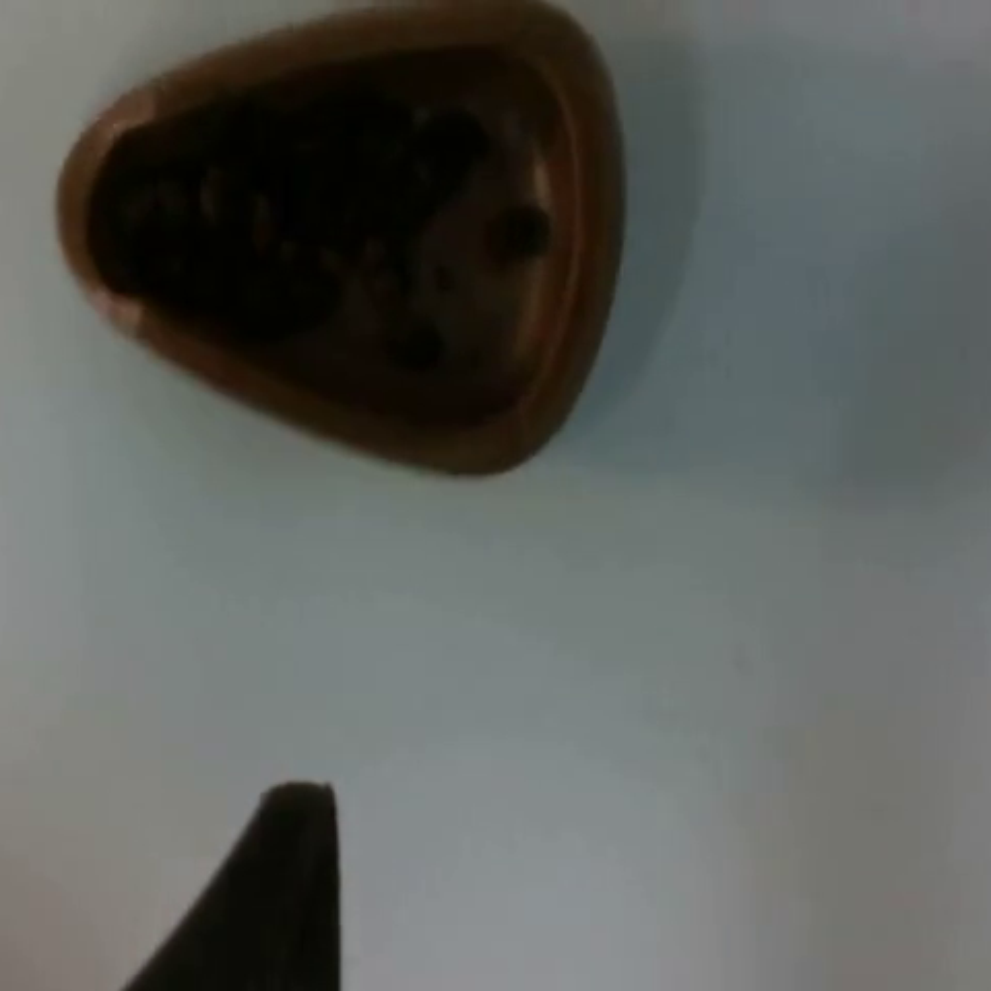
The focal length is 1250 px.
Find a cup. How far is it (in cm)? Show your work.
Position in the image: (354, 230)
Opposite edges: (58, 238), (622, 238)
Span in pixels = 622 - 58 = 564 px
True span ~ 9.7 cm
Depth = focal length * true span / span in pixels = 1250 * 9.7 / 564 = 21.5 cm
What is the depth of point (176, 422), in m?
0.240
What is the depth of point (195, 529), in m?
0.242
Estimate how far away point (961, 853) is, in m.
0.240
